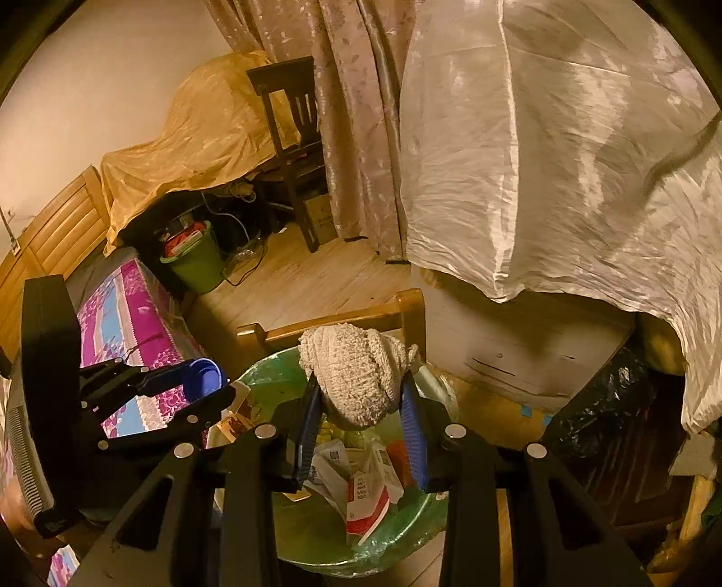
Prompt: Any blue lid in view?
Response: yep

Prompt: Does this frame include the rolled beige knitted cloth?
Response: yep

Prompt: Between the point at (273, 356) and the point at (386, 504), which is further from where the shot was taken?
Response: point at (273, 356)

